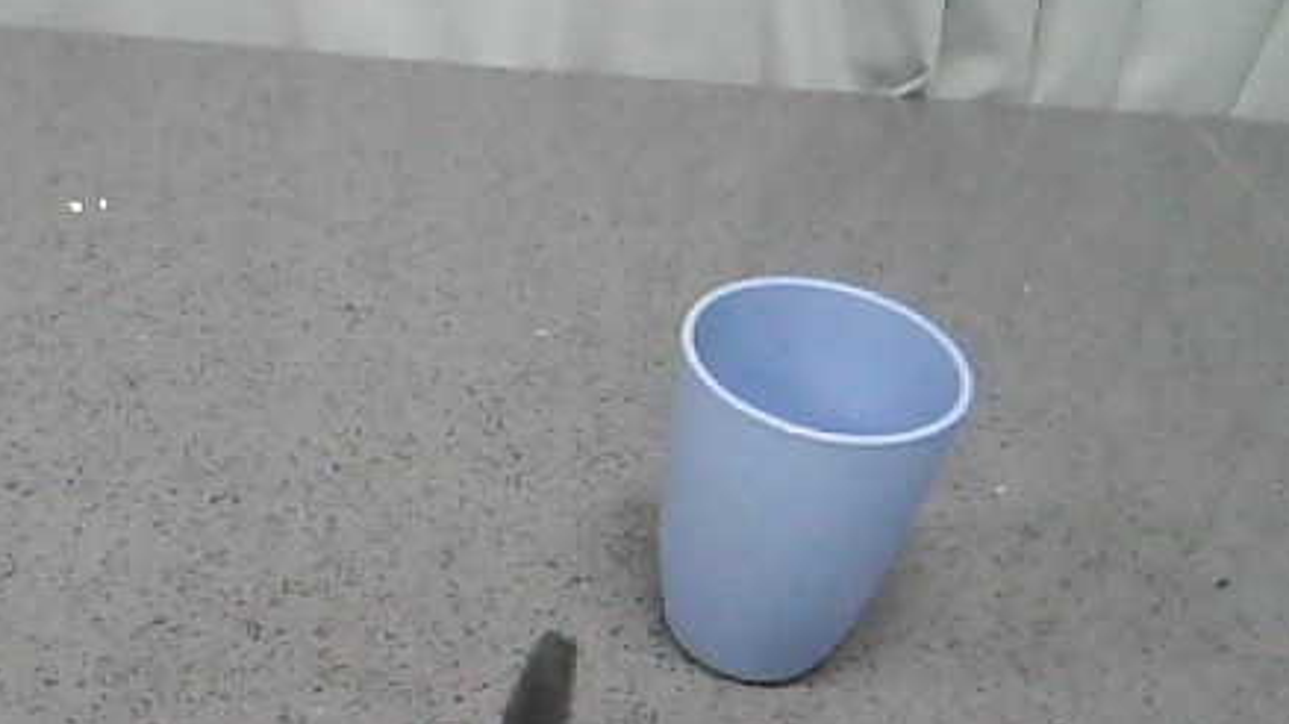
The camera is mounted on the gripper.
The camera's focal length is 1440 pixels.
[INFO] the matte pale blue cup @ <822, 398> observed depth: 17.3 in
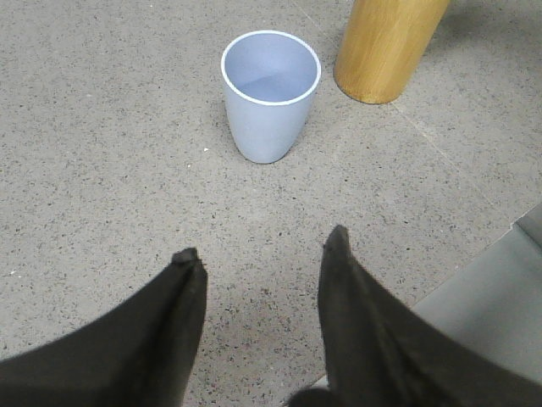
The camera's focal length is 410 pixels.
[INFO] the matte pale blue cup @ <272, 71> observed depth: 14.7 in
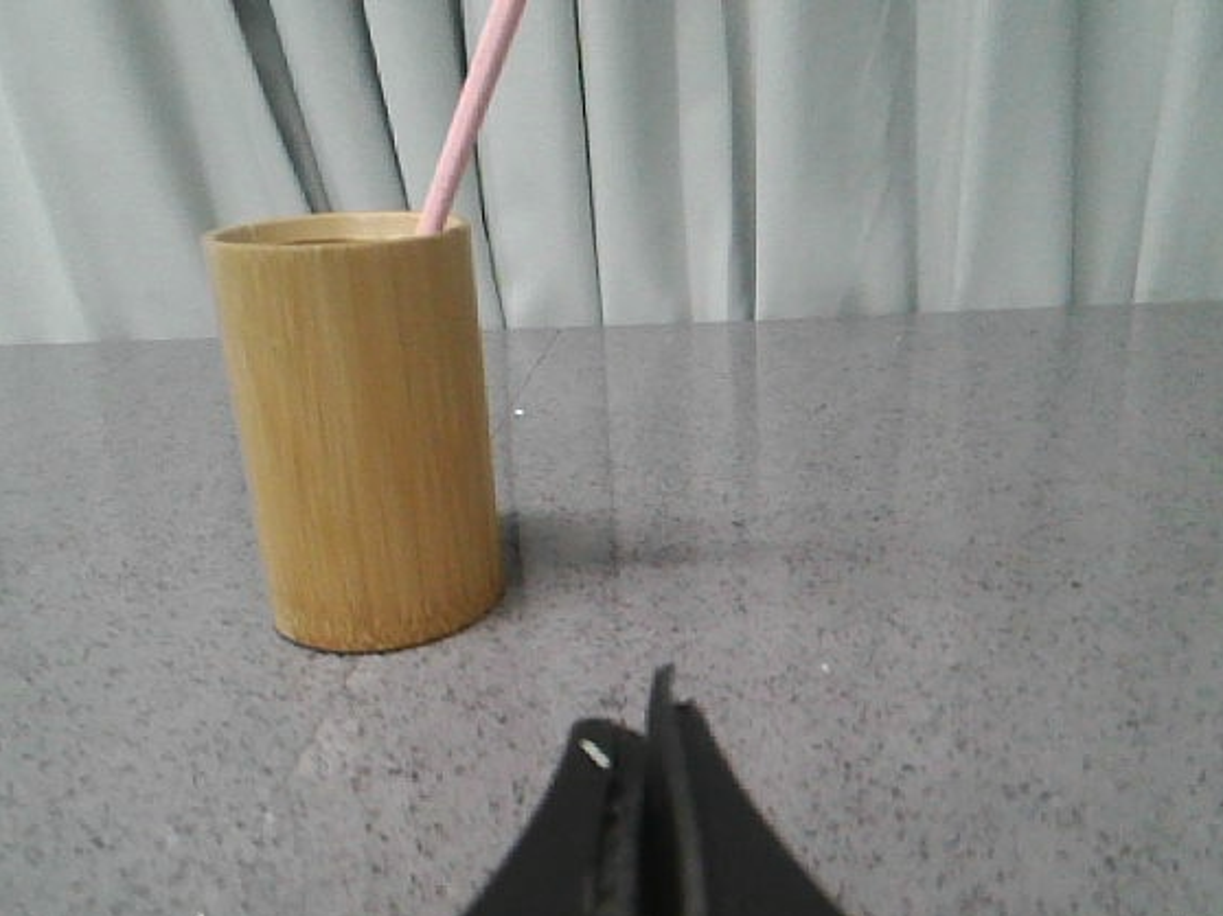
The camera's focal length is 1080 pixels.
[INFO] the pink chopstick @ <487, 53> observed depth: 12.0 in
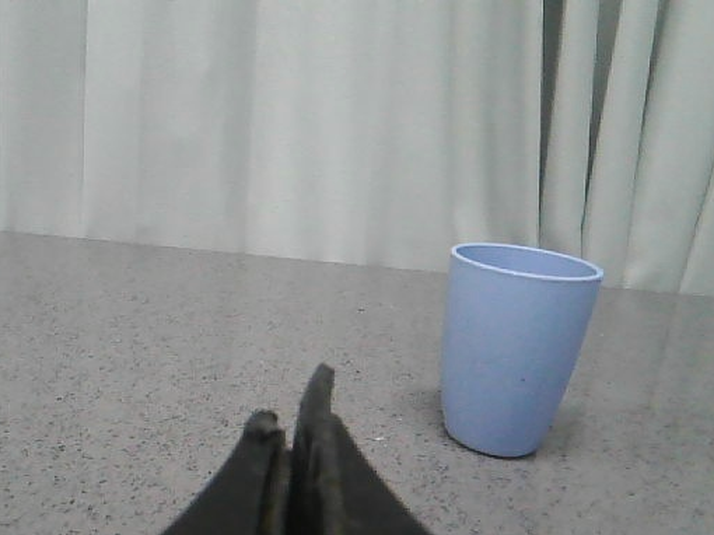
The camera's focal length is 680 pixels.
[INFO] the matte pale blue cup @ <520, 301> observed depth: 13.3 in
